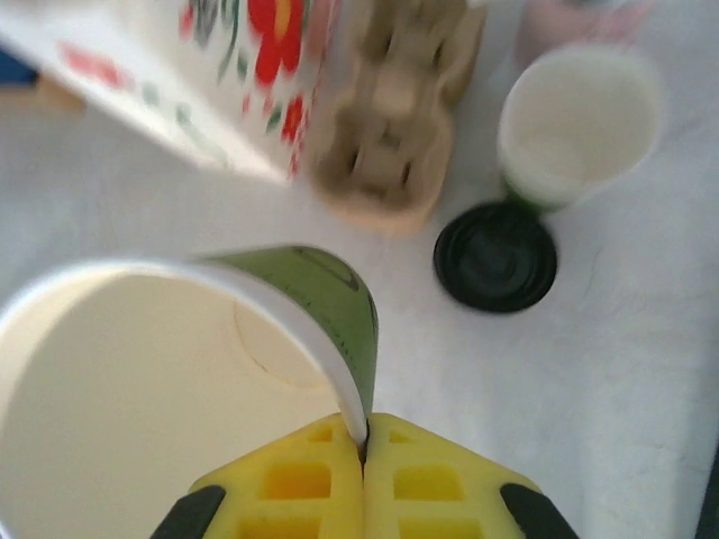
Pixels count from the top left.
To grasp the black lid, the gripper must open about 4 inches.
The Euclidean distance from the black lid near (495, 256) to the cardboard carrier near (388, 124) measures 6 inches.
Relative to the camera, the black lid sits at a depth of 15 inches.
